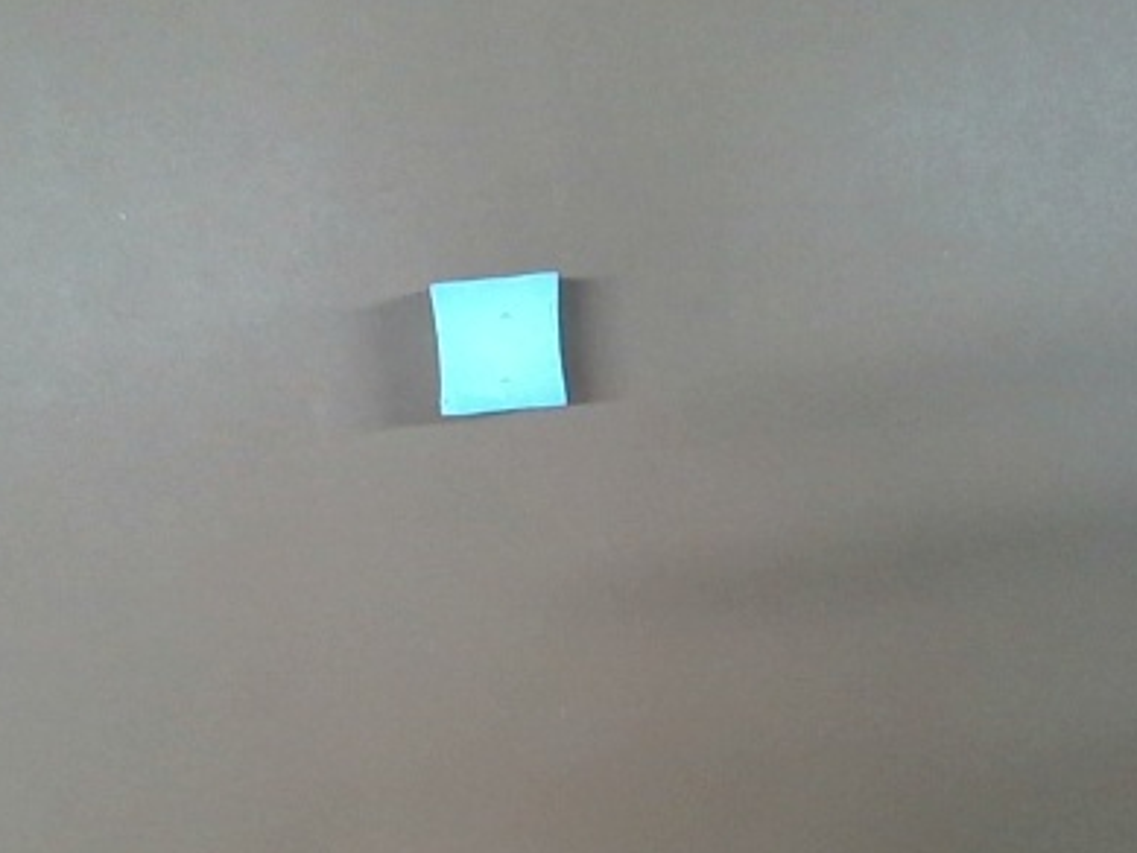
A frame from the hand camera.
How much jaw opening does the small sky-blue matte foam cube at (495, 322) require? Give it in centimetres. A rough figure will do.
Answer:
6
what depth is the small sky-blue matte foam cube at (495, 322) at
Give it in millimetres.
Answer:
526
